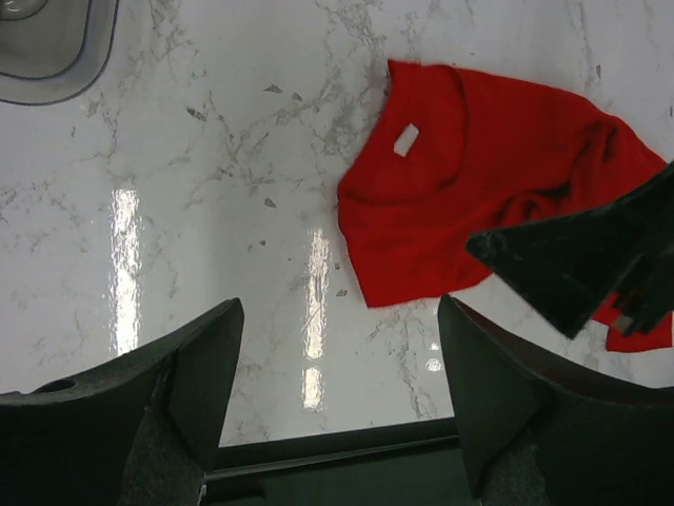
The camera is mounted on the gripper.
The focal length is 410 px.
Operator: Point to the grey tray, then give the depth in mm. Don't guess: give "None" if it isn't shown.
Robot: <63, 53>, 280mm
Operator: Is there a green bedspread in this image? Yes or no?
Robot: no
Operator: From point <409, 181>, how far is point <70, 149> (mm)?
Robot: around 268mm
